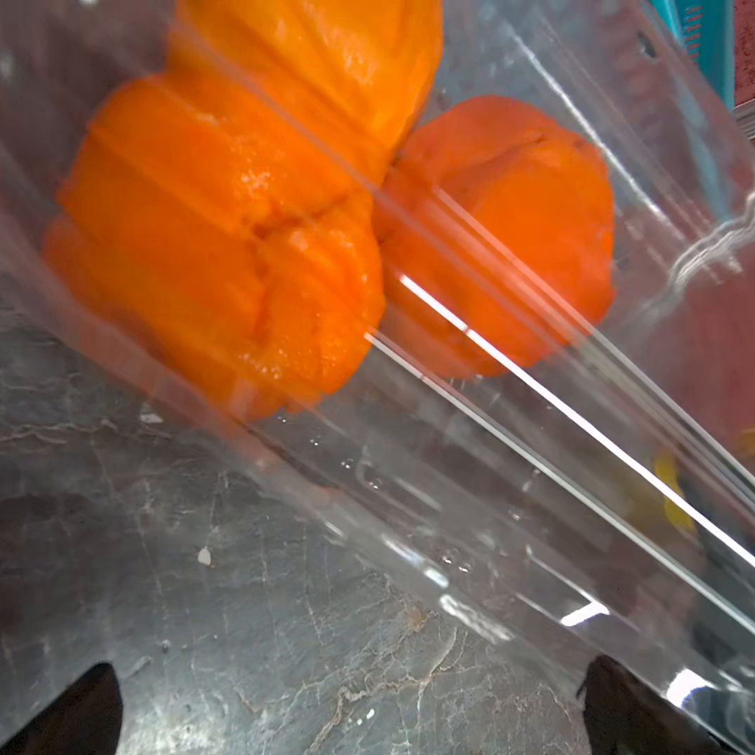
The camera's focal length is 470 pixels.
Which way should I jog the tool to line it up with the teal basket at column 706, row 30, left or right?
Right
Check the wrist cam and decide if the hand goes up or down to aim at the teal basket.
Up
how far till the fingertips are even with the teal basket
30.7 centimeters
